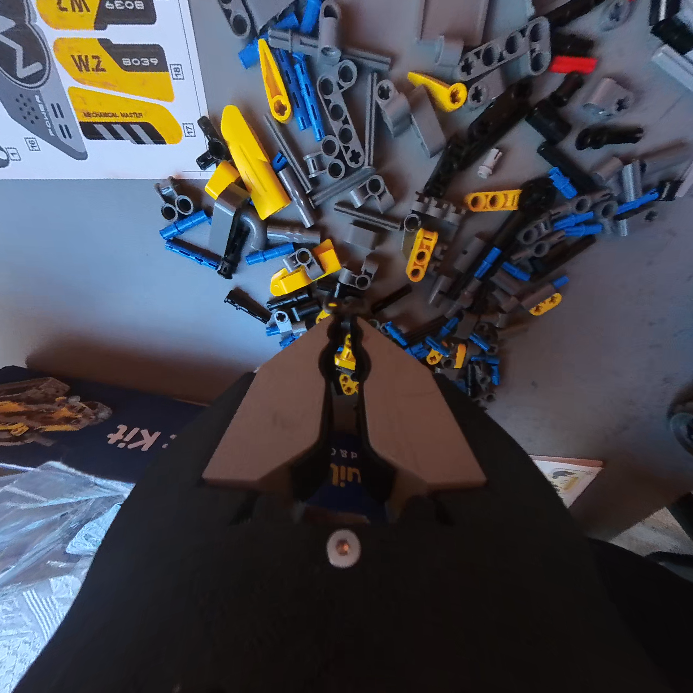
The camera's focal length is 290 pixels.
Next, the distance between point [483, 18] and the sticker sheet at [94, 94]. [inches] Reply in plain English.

The distance separating point [483, 18] and the sticker sheet at [94, 94] is roughly 5.7 in.

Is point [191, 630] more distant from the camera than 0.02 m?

Yes.

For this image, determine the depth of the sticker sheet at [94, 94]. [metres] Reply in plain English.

In this image, the depth of the sticker sheet at [94, 94] is roughly 0.112 m.

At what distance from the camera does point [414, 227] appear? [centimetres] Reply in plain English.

Along the camera's viewing axis, point [414, 227] is 12.8 cm out.

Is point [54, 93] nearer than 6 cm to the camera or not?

No.

